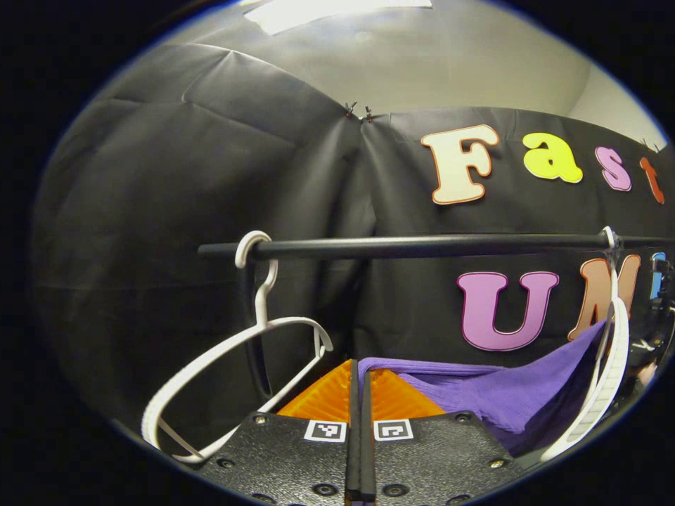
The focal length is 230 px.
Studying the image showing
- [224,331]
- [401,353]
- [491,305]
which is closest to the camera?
[224,331]

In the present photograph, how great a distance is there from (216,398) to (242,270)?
0.38 meters

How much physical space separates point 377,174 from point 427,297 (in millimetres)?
491

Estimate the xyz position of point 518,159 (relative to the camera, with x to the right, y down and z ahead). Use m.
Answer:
(0.548, -0.340, 0.467)

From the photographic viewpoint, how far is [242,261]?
0.538ft

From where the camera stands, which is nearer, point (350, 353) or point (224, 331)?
point (224, 331)

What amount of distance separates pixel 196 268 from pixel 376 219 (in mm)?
544

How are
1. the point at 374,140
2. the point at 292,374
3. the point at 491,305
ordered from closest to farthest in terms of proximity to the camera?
the point at 292,374 < the point at 491,305 < the point at 374,140

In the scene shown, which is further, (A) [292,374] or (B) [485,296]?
(B) [485,296]

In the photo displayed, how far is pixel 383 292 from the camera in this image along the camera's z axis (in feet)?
2.21

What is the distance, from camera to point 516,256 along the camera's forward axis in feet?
1.56

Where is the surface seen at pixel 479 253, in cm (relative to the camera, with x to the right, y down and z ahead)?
(10.3, 0.0, 14.1)

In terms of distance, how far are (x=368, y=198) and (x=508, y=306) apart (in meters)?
0.58

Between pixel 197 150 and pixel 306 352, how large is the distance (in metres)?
0.55

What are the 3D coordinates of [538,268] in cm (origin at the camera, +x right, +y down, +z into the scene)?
(54.8, 4.7, 43.3)

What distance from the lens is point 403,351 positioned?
24.75 inches

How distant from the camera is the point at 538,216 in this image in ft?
1.42

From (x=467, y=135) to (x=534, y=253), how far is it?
2.177ft

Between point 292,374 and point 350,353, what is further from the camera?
point 350,353

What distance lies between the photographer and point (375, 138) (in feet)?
2.50

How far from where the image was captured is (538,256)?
43.5 centimetres

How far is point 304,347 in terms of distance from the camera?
0.49 meters

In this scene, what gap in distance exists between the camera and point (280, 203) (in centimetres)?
47.8
